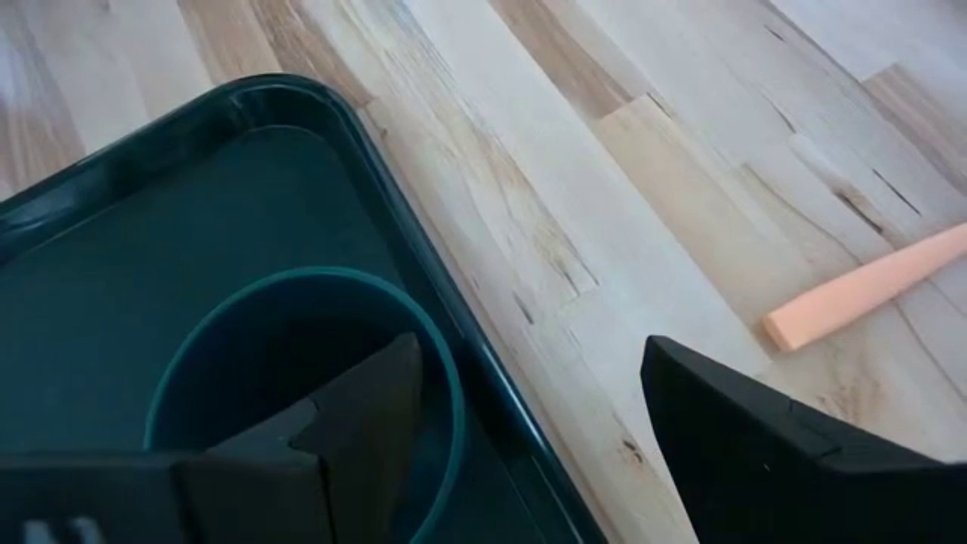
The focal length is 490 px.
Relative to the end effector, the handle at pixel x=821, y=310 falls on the right.
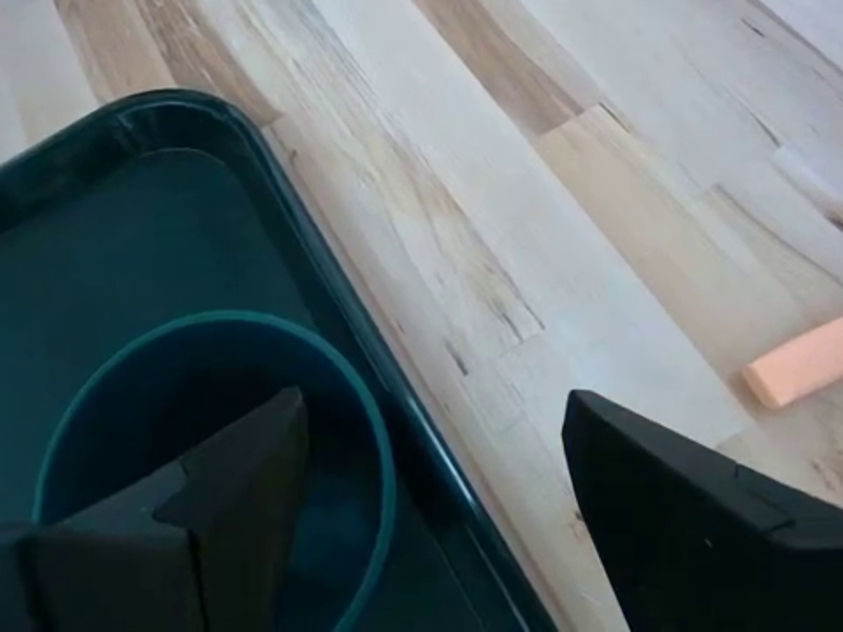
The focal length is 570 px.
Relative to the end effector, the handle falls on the right.
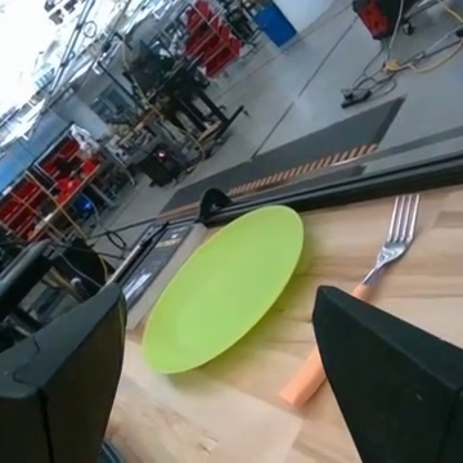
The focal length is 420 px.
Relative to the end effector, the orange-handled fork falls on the right.
